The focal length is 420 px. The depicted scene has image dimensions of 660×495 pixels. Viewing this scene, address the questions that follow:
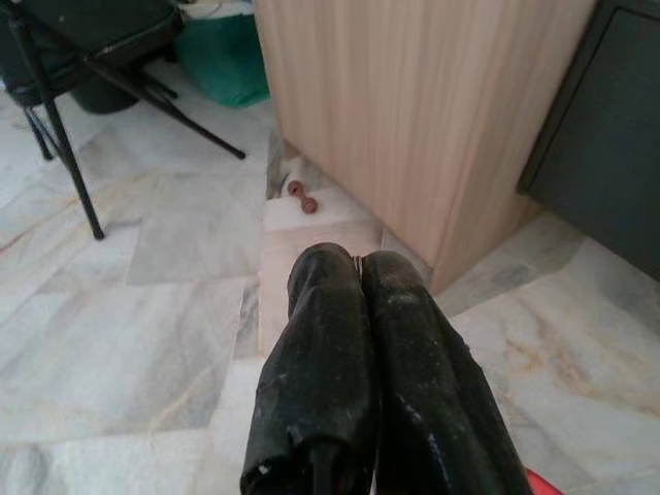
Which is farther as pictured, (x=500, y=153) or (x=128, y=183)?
(x=128, y=183)

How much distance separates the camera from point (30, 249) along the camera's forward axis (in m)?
1.01

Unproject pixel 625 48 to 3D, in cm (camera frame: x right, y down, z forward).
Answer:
(35.5, -23.1, 49.5)

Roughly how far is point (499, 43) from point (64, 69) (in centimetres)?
78.8

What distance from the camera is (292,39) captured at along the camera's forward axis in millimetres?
780

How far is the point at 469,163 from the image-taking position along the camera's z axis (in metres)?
0.58

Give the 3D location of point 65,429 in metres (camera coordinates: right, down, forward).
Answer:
(-0.487, 0.347, 0.755)

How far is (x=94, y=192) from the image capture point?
1.11 meters

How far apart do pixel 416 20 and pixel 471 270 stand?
547 mm

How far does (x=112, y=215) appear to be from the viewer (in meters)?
1.06

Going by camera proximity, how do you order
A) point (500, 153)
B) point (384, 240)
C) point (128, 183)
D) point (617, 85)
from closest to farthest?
point (617, 85) < point (500, 153) < point (384, 240) < point (128, 183)

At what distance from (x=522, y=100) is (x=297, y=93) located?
47.7 centimetres

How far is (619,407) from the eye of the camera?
0.72 meters

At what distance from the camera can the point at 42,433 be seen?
0.75 meters

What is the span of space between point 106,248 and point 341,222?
573mm

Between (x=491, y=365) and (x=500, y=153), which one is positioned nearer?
(x=500, y=153)

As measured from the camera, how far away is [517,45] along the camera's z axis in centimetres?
46.5

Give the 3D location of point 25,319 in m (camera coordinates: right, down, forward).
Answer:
(-0.667, 0.171, 0.898)

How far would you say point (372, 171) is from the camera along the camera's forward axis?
80.2 centimetres

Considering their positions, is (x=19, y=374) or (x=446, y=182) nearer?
(x=446, y=182)

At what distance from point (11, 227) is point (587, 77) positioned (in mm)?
1282

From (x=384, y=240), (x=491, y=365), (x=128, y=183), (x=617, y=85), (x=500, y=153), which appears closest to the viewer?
(x=617, y=85)

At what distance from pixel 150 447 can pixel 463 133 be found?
28.84 inches
